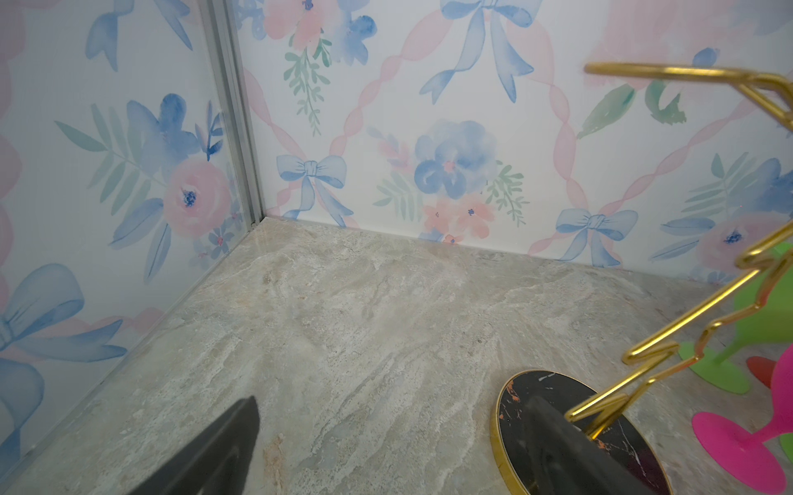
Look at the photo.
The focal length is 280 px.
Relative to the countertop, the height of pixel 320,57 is 10.7 inches.
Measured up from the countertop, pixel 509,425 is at 0.8 inches.
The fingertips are 8.0 inches off the countertop.
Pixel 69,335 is 1.0 inches above the countertop.
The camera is 11.8 inches above the countertop.
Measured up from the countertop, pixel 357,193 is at 2.3 inches.
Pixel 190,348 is 0.0 inches above the countertop.
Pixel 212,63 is 9.8 inches above the countertop.
